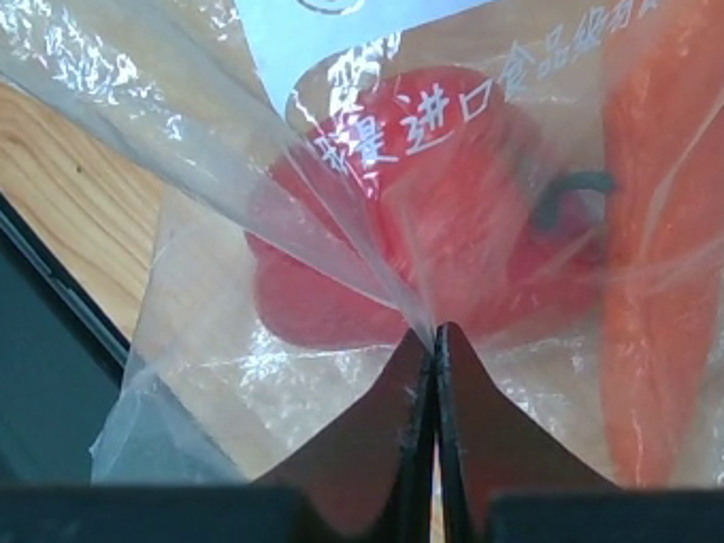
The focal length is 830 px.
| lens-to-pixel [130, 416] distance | 29 cm |
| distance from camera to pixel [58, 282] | 31 cm |
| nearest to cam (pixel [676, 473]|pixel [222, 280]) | pixel [676, 473] |
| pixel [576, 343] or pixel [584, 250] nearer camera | pixel [584, 250] |
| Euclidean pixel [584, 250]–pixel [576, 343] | 4 cm |
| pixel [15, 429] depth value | 31 cm |
